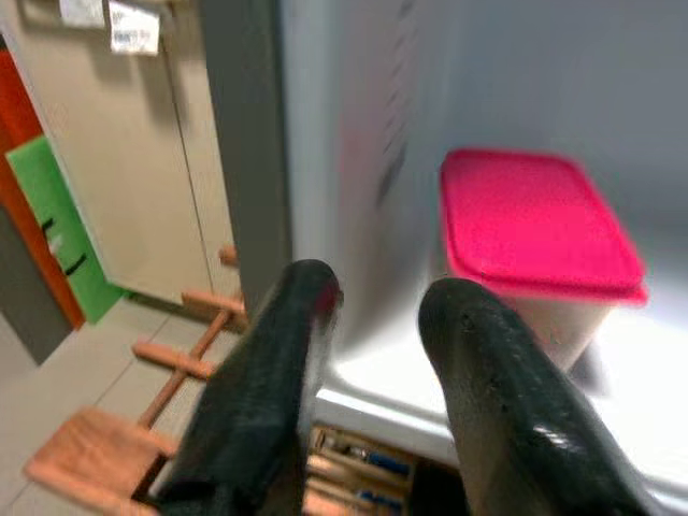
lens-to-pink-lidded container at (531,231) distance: 15.7 cm
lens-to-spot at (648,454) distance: 16.1 cm
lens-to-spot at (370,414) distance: 17.1 cm
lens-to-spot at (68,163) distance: 83.3 cm
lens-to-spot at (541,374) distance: 6.3 cm
